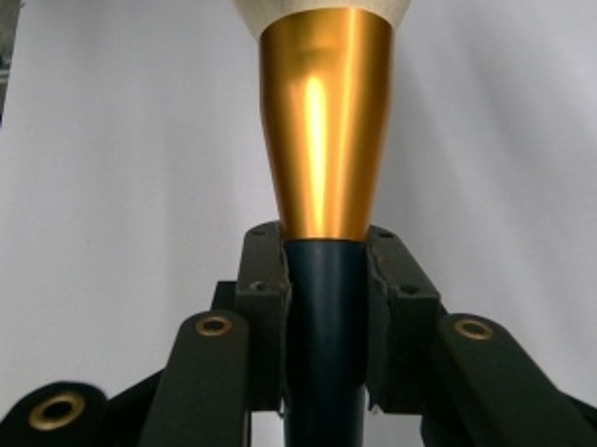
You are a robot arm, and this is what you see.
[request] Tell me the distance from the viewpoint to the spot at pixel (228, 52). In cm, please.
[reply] Approx. 23.4 centimetres
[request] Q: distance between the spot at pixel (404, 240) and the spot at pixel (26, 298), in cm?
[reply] Approx. 15.5 centimetres
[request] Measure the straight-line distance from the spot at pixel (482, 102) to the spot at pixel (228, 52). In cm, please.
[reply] Approx. 13.6 centimetres
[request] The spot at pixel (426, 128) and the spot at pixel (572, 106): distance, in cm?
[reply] Approx. 8.1 centimetres
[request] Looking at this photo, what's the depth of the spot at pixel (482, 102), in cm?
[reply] Approx. 22.8 centimetres
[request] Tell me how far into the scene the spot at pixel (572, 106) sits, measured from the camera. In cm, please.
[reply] Approx. 23.1 centimetres
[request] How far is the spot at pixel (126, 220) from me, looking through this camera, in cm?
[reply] Approx. 18.3 centimetres
